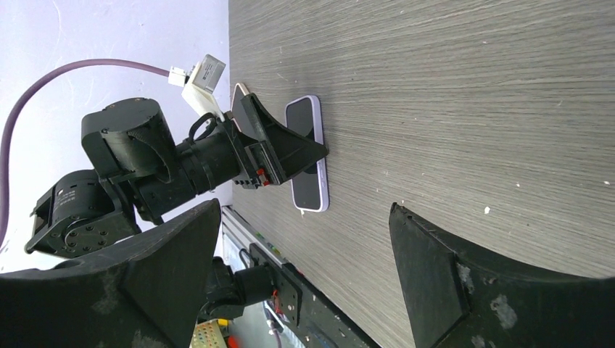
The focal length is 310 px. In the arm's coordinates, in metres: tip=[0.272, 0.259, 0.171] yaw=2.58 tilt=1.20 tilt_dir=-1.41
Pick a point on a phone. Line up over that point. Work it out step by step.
Phone: pixel (304, 117)
Going straight down, the gripper lands at: (488, 187)
Gap right in the image ≈ -0.242 m
Gap up in the image ≈ 0.063 m
Image right, in the arm's axes = (cos(yaw), sin(yaw)) = (cos(2.58), sin(2.58)) = (-0.846, 0.533)
Image up, in the arm's axes = (-sin(yaw), cos(yaw)) = (-0.533, -0.846)
Move = gap right × image right + gap up × image up = -0.242 × (-0.846, 0.533) + 0.063 × (-0.533, -0.846) = (0.171, -0.182) m
Goal = tip + move = (0.272, 0.259) + (0.171, -0.182) = (0.443, 0.077) m
Length of the move = √(0.171² + (-0.182)²) = 0.250 m
Lined up to begin with (within 0.02 m)? 0.250 ≥ 0.02, so no
